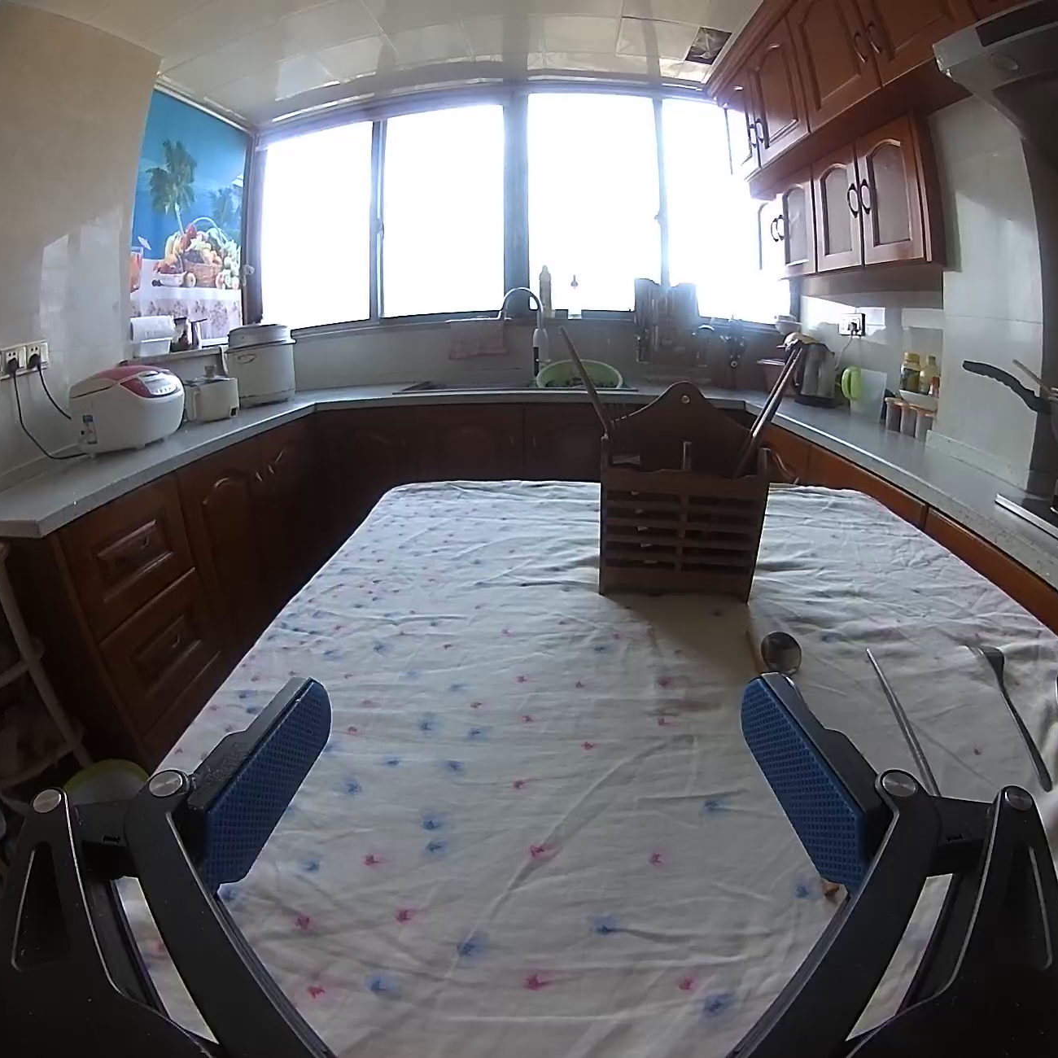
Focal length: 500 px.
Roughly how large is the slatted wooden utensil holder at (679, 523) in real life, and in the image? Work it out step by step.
Real span ~ 19.1 cm
Edge pixels: (681, 592), (689, 383)
Span in the image = sqrt((689 - 681)**2 + (592 - 383)**2) = 209 px
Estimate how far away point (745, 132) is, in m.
1.368
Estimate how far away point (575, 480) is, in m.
1.594
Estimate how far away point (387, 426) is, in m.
1.554
